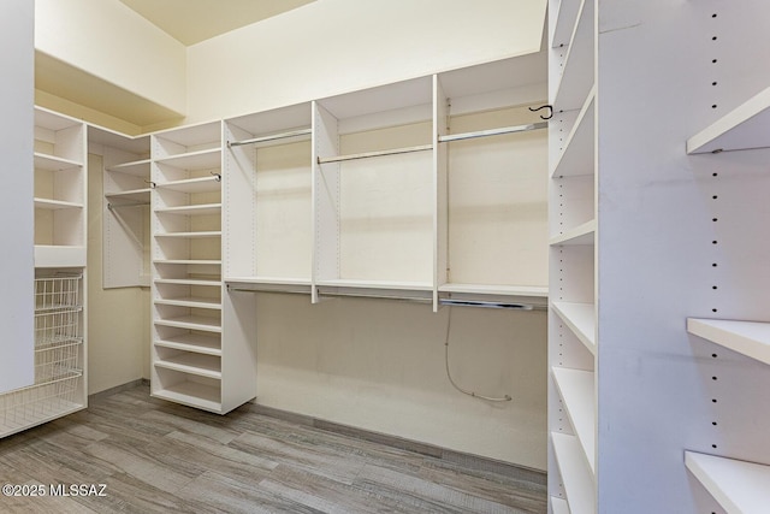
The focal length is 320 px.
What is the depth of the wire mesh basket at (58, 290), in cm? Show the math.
Edge pixels: (34, 292), (81, 292)
True size ≈ 35.8 cm
Apparent size = 81 − 34 = 47 px
Distance from the camera = focal length × true size ÷ apparent size = 320 × 35.8 ÷ 47 = 243.7 cm
